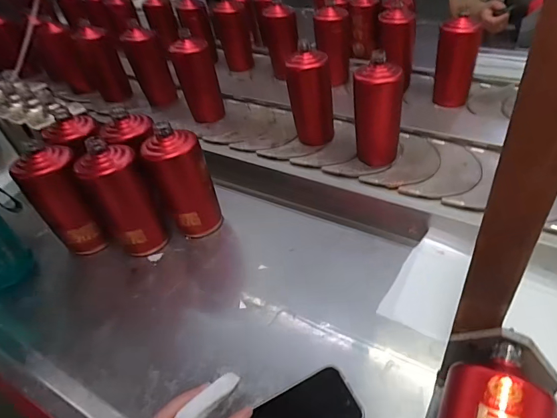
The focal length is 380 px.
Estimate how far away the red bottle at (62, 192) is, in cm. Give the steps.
Edges: (27, 142), (102, 249)
True size ≈ 20.5 cm
Size in pixels = √((102 - 27)² + (249 - 142)²) = 131 px
Distance = focal length · true size / size in pixels = 380 · 20.5 / 131 = 59.5 cm
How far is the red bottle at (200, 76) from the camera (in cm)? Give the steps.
Edges: (181, 30), (214, 122)
True size ≈ 22.1 cm
Size in pixels = √((214 - 181)² + (122 - 30)²) = 98 px
Distance = focal length · true size / size in pixels = 380 · 22.1 / 98 = 85.7 cm
